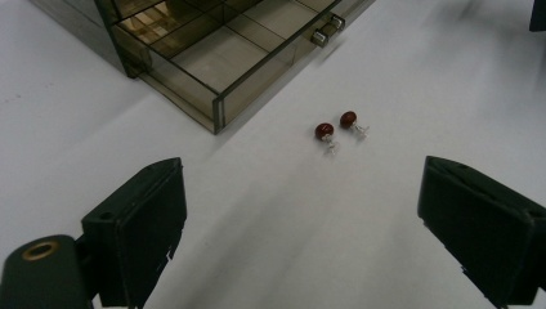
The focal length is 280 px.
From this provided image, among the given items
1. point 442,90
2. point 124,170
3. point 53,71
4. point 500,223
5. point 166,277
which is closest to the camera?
point 500,223

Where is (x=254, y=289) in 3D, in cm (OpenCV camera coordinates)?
(-0.8, 6.0, 12.4)

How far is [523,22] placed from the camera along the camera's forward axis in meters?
0.27

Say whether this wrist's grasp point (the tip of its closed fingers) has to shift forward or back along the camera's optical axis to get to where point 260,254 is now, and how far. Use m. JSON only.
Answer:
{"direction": "forward", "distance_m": 0.019}

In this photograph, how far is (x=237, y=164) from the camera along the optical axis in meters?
0.16

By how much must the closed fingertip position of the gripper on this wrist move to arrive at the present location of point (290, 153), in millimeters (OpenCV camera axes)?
(0, -8, 50)

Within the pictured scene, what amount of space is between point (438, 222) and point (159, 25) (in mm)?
183

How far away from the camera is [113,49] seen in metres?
0.16

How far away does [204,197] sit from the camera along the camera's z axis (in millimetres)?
144

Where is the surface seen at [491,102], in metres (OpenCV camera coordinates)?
(0.160, -0.039, 0.204)

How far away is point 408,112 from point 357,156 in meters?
0.06

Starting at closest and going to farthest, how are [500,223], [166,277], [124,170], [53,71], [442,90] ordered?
[500,223] < [166,277] < [124,170] < [53,71] < [442,90]

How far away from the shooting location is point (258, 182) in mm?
152

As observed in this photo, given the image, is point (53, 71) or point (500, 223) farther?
point (53, 71)

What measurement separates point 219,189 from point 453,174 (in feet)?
0.35

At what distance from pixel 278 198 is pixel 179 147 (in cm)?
6.3

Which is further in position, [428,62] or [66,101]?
[428,62]

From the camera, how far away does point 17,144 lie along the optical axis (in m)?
0.15

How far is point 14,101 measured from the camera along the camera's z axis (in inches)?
6.45

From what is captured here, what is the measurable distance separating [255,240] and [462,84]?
195 millimetres

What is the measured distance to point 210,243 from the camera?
132mm

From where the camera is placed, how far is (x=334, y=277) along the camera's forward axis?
13.0 cm

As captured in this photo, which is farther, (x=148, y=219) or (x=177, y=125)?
(x=177, y=125)

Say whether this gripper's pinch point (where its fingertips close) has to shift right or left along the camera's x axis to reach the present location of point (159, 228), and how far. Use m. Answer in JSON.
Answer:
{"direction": "left", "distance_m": 0.039}

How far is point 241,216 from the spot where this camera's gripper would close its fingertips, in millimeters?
44

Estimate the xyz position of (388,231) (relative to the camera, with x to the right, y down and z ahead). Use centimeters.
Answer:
(6.0, 4.0, 14.4)

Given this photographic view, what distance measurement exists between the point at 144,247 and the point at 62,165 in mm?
115
